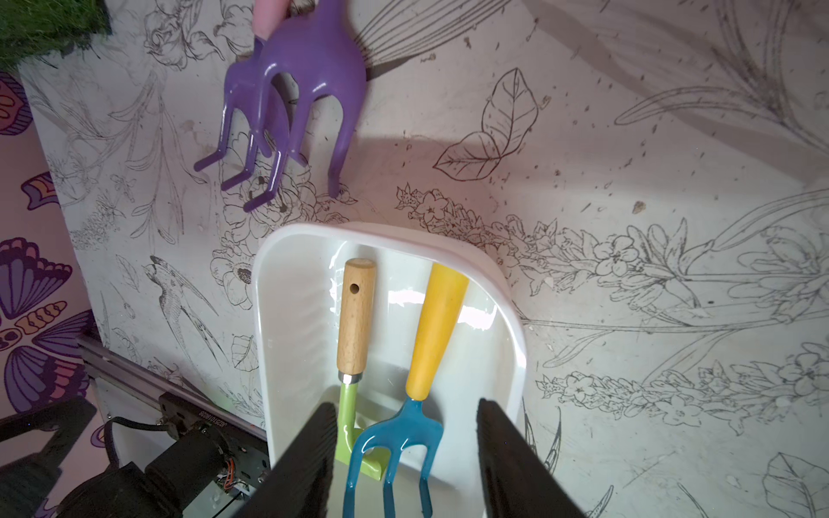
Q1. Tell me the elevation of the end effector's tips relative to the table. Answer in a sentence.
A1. The tool tip's height over the table is 117 mm.

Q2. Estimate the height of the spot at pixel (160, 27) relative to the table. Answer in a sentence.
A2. The spot at pixel (160, 27) is 0 mm above the table.

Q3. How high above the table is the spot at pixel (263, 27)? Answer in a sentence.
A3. The spot at pixel (263, 27) is 15 mm above the table.

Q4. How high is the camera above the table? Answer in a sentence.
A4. The lens's height over the table is 187 mm.

